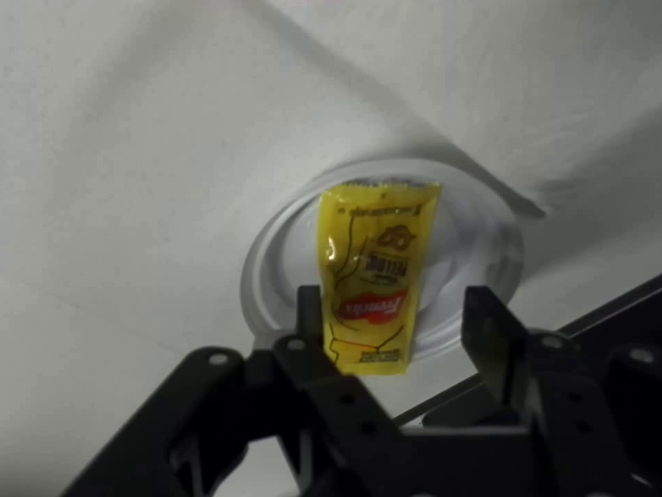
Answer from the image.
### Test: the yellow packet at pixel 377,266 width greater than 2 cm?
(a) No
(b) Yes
b

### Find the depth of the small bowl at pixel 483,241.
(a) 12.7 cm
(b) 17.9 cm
b

